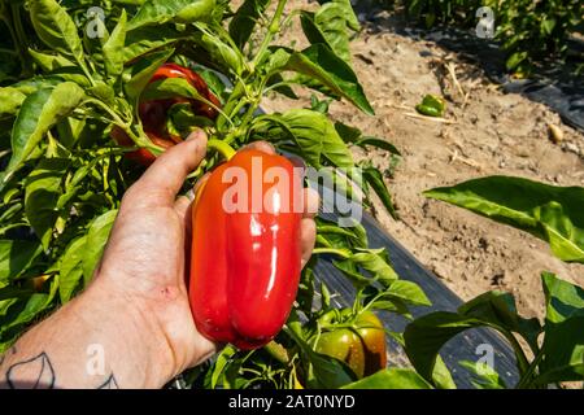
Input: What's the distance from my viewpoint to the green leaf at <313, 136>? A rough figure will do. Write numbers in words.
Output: Seventy-two centimetres.
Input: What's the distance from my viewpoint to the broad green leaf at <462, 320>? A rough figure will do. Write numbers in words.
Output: Sixty-four centimetres.
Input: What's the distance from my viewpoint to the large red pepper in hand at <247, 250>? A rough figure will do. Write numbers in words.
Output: Seventy-two centimetres.
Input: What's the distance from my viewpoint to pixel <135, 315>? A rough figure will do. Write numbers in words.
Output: Seventy-three centimetres.
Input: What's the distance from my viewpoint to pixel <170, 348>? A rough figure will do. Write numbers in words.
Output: Seventy-five centimetres.
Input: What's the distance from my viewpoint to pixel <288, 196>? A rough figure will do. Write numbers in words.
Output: Seventy-two centimetres.
